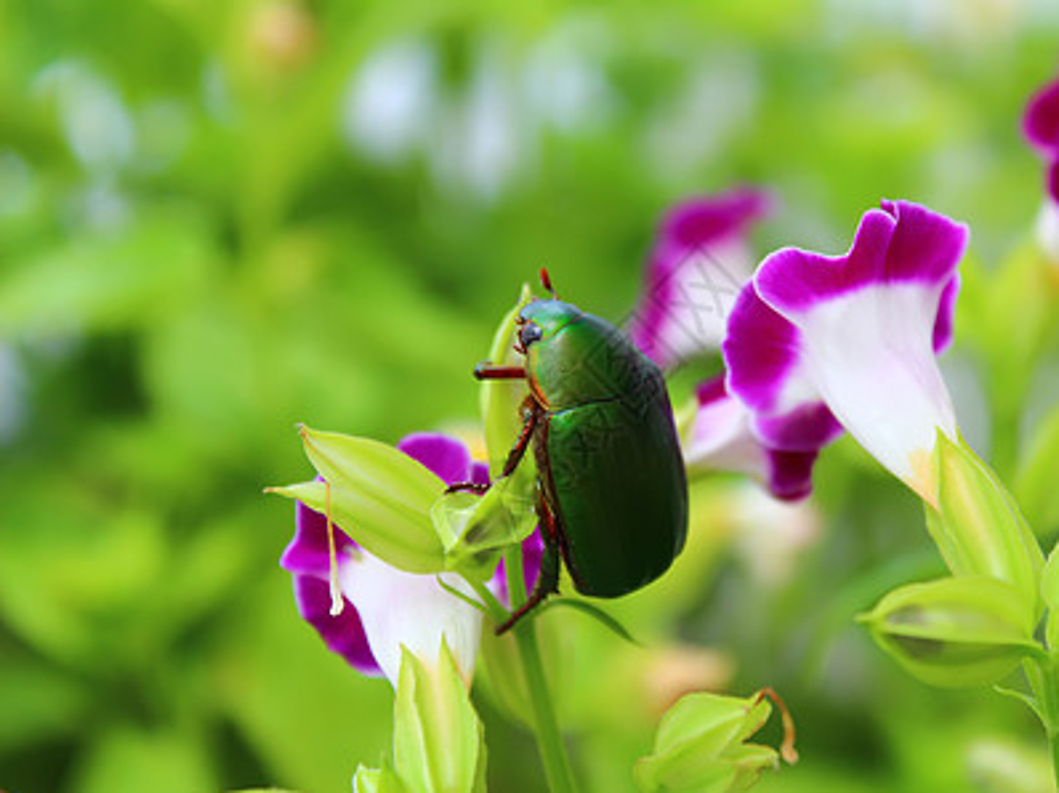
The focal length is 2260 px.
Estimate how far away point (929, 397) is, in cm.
18.6
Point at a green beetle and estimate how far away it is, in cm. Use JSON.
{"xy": [594, 453], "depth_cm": 16.8}
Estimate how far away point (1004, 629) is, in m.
0.164
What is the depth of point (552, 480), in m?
0.169
